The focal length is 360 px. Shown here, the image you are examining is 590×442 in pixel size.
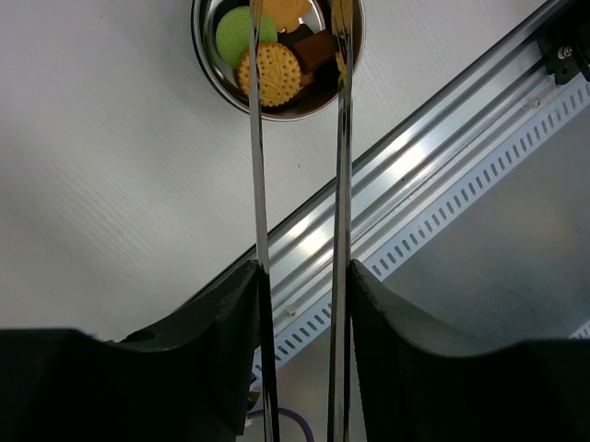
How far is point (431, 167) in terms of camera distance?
1.254ft

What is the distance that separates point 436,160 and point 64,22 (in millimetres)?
345

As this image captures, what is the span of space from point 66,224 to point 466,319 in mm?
475

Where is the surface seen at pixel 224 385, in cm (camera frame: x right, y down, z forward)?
(-1.8, 4.0, 8.7)

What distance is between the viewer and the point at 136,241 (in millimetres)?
322

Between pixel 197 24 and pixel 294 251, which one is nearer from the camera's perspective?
pixel 197 24

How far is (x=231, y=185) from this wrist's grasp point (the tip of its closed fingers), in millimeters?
197

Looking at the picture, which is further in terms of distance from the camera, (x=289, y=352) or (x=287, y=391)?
(x=287, y=391)

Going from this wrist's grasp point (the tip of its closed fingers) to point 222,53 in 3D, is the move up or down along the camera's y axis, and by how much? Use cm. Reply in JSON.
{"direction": "up", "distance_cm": 14.3}

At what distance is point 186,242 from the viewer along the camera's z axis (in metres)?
0.335

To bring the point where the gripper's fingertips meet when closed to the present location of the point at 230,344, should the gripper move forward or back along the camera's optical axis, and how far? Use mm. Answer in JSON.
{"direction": "back", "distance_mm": 57}

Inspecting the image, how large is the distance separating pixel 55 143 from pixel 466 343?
12.42 inches

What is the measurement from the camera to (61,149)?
0.916 feet

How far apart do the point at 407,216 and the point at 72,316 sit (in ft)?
1.138

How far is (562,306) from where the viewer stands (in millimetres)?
527

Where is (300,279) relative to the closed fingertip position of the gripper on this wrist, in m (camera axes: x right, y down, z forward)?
(0.000, 0.042, 0.234)

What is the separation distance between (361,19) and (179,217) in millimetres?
218

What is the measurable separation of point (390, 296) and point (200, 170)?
249 millimetres

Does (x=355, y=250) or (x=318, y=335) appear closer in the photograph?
(x=355, y=250)

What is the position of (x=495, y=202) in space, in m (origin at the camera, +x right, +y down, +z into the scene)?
(0.232, -0.023, 0.424)

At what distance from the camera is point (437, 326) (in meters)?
0.082

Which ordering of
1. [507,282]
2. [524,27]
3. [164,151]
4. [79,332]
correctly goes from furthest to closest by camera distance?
[507,282] → [524,27] → [164,151] → [79,332]

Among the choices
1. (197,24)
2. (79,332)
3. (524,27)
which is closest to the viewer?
(79,332)

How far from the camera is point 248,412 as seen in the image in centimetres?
42.4

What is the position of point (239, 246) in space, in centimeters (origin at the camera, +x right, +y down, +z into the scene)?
(-5.9, 2.4, 35.2)

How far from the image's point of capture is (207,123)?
0.997 ft

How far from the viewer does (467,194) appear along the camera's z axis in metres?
0.409
